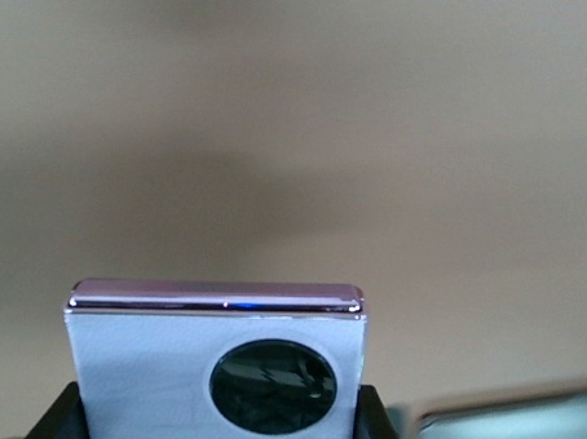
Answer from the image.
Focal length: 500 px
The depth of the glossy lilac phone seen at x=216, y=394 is 0.13 m.
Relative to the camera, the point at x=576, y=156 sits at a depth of 0.31 m.
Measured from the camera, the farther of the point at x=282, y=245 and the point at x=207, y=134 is the point at x=282, y=245.
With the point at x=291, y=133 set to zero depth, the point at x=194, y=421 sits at -0.13 m.
